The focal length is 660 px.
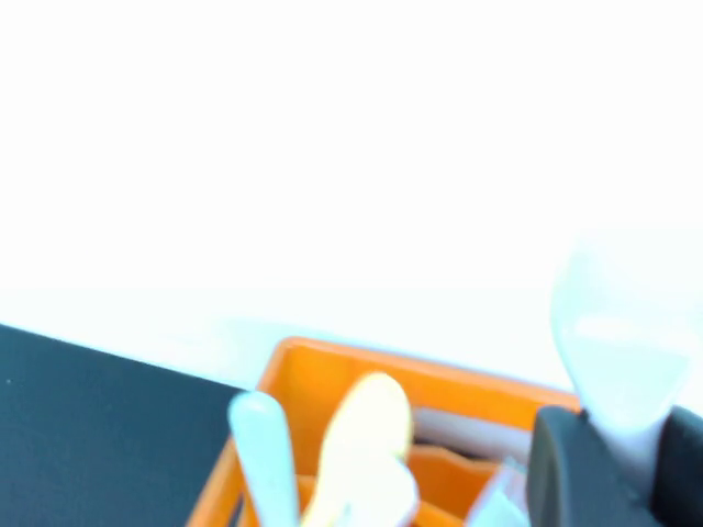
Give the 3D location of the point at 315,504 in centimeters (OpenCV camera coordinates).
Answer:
(-1.4, 9.2, 27.3)

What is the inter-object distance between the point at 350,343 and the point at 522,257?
4.93 inches

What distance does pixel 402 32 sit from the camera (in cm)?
30.7

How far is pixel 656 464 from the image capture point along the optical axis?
0.366ft

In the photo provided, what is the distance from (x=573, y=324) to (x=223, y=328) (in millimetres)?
350

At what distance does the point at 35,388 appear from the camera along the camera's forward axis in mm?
458

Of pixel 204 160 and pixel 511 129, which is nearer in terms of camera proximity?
pixel 511 129

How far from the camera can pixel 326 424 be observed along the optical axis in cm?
34.9

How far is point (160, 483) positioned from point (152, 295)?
0.395 feet

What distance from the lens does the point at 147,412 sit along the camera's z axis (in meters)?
0.45

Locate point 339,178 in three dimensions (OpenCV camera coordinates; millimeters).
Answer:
(-5, -54, 359)

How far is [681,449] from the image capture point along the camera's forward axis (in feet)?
0.34

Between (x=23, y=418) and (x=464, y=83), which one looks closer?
(x=464, y=83)

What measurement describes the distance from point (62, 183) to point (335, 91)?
18.6 cm

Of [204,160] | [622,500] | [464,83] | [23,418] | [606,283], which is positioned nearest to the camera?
[622,500]

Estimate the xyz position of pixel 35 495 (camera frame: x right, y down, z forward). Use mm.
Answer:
(-184, 128, 395)

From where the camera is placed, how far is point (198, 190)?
1.263 ft

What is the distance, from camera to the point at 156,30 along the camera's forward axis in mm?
333

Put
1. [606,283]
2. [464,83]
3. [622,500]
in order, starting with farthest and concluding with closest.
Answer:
[464,83] → [606,283] → [622,500]

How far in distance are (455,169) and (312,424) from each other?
15.2 centimetres

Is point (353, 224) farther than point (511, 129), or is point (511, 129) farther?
point (353, 224)

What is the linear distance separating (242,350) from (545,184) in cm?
23.2

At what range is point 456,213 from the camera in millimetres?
355
